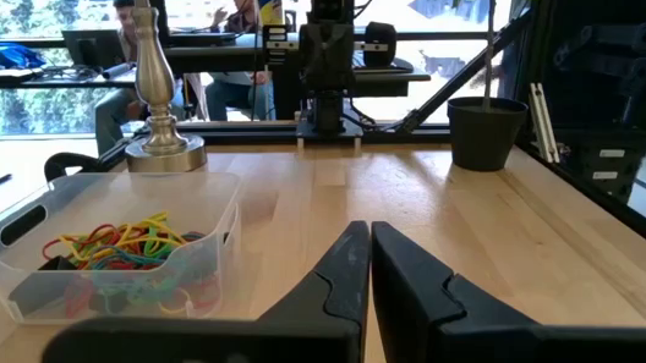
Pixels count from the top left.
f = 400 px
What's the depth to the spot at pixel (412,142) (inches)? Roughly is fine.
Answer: About 30 in
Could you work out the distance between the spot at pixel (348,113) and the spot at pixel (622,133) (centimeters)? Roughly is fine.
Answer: About 51 cm
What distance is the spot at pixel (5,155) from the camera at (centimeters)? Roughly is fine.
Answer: About 355 cm
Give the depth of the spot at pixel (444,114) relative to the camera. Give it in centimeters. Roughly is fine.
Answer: About 81 cm
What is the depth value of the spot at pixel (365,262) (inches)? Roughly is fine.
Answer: About 3 in
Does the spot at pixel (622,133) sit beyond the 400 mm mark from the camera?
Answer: Yes
